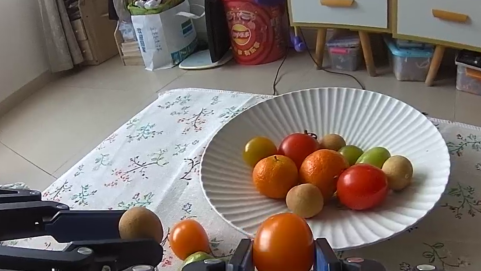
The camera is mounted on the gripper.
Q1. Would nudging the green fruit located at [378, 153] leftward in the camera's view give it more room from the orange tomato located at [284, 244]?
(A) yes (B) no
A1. (B)

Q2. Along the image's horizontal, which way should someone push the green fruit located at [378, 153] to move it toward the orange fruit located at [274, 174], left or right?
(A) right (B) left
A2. (B)

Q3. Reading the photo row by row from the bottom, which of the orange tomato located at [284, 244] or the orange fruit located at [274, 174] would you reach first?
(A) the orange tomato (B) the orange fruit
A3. (A)

